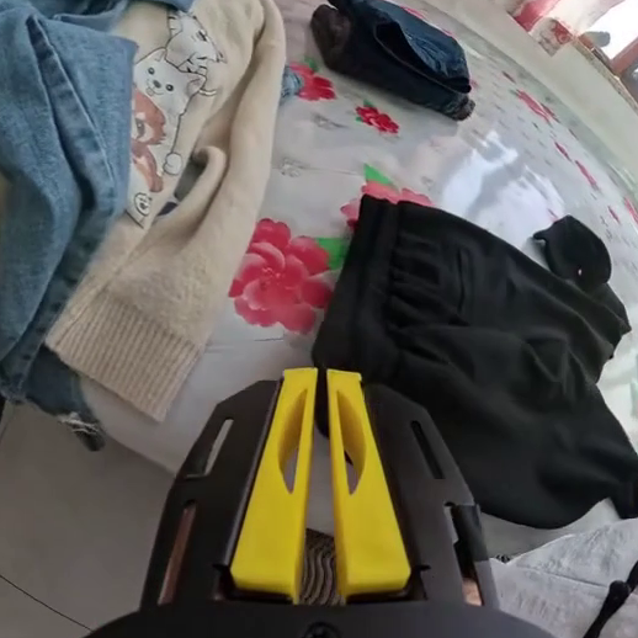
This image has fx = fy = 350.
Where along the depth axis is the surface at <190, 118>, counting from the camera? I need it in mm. The camera is 339mm from the surface at <190, 118>.
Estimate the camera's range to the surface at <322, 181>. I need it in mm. 492mm from the camera.
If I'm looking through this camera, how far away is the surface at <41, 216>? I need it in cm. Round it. It's roughly 16cm from the lens.
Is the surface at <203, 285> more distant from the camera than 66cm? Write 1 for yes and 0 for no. 0
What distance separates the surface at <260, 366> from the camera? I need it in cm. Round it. 34cm, roughly.
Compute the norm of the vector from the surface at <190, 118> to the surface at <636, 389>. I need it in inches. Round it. Close to 43in.
